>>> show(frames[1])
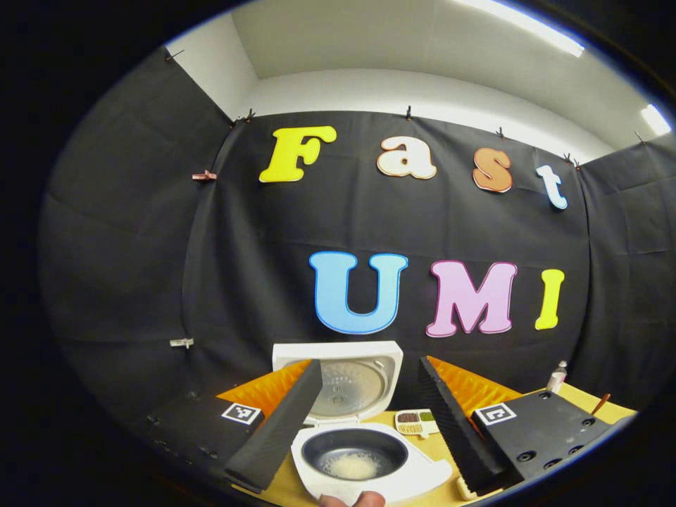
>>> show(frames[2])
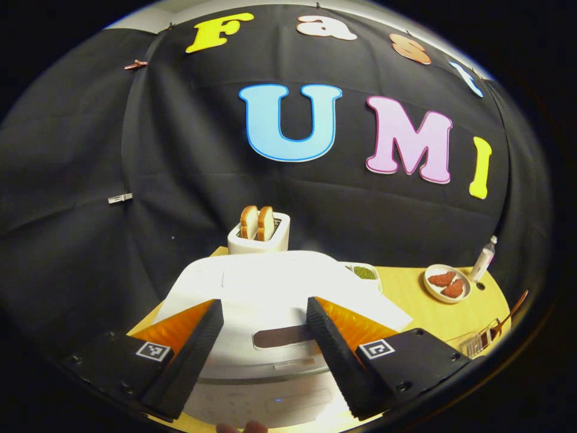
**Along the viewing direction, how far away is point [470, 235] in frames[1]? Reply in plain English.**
Roughly 70.0 cm.

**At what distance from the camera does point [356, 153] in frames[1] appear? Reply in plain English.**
Roughly 84.4 cm.

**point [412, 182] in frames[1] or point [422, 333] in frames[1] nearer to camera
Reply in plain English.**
I'd say point [422, 333] in frames[1].

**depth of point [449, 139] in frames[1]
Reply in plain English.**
I'd estimate 80.9 cm.

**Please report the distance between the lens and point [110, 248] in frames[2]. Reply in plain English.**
About 49.1 cm from the camera.

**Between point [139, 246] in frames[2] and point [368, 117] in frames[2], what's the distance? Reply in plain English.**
approx 103.1 cm

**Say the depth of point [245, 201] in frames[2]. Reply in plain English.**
It's roughly 62.3 cm from the lens.

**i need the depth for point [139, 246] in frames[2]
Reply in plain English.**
Close to 62.6 cm.

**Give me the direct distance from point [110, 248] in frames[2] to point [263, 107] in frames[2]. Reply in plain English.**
Around 80.9 cm.

